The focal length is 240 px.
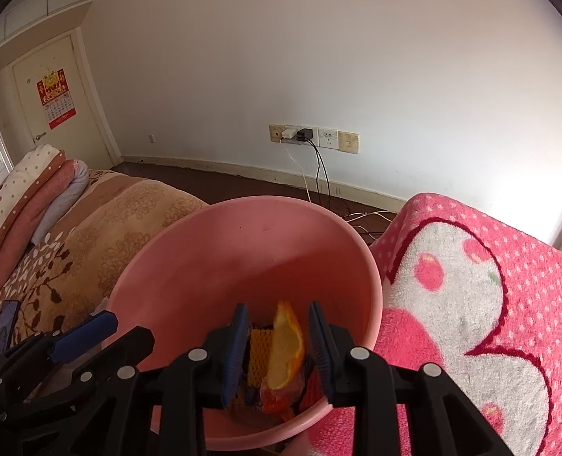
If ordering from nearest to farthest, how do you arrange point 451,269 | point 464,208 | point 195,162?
point 451,269
point 464,208
point 195,162

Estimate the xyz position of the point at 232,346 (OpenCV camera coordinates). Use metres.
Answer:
(-0.018, 0.044, 0.082)

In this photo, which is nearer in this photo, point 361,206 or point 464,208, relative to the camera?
point 464,208

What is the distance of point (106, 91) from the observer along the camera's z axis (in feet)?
5.632

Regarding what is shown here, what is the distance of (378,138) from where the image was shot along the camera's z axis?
0.820m

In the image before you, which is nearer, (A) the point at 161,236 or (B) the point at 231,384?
(B) the point at 231,384

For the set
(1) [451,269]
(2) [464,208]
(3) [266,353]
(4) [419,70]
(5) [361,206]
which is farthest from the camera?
(5) [361,206]

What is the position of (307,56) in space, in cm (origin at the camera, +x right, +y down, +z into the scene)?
(10.1, -65.8, 74.9)

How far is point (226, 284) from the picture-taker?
287 millimetres

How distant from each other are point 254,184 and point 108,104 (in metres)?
2.071

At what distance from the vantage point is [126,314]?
7.04 inches

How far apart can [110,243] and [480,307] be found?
15.96 inches

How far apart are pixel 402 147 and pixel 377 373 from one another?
0.902m

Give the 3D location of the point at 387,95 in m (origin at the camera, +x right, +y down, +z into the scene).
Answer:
(0.365, -0.467, 0.693)

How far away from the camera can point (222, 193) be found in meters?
1.323

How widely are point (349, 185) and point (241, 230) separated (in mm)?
869

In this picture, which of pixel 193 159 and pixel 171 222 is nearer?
pixel 171 222

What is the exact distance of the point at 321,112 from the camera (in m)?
0.887

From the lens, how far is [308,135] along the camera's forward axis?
95.4 cm

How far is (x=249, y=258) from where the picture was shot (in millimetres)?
278

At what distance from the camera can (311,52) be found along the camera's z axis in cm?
73.1

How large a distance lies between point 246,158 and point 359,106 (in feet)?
2.333

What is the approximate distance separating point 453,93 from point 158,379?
35.59 inches
